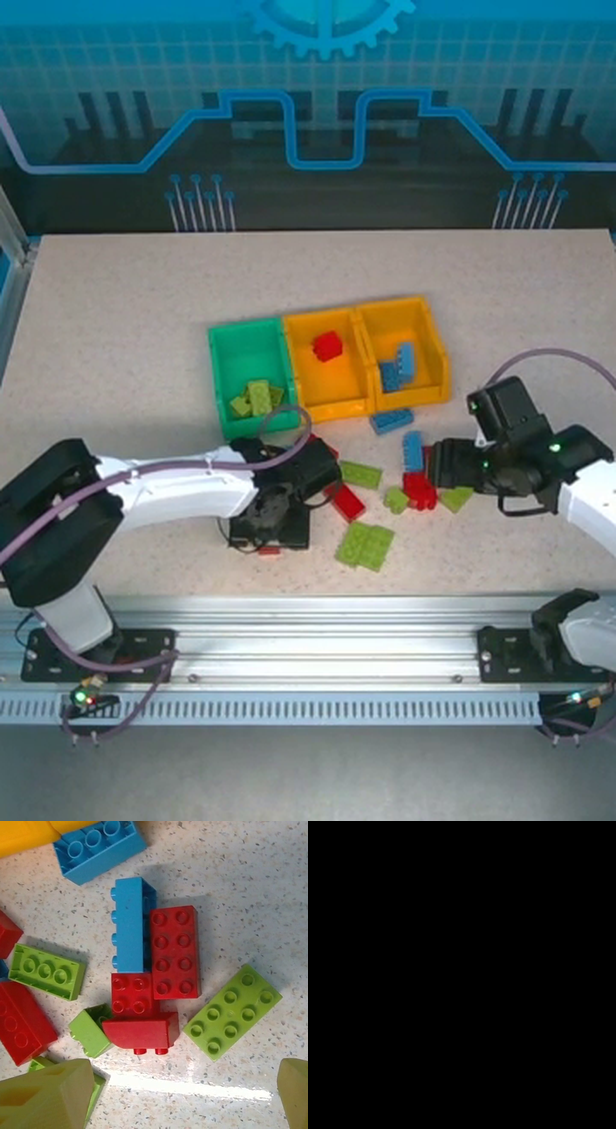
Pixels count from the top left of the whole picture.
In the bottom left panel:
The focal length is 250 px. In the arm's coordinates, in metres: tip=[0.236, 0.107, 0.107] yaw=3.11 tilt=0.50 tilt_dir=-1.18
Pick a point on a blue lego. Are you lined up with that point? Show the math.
Blue lego: at (130, 924)
Going straight down, the gripper lands at: (209, 1027)
Gap right in the picture ≈ -0.051 m
Gap up in the picture ≈ 0.069 m
Picture right, in the arm's axes = (cos(yaw), sin(yaw)) = (cos(3.11), sin(3.11)) = (-1.000, 0.032)
Picture up, in the arm's axes = (-sin(yaw), cos(yaw)) = (-0.032, -1.000)
Move = gap right × picture right + gap up × picture up = -0.051 × (-1.000, 0.032) + 0.069 × (-0.032, -1.000) = (0.049, -0.071) m
New position = tip + move = (0.236, 0.107) + (0.049, -0.071) = (0.285, 0.036) m
Distance to move = √(0.049² + (-0.071)²) = 0.086 m
Lined up (within 0.02 m)? 0.086 ≥ 0.02, so no
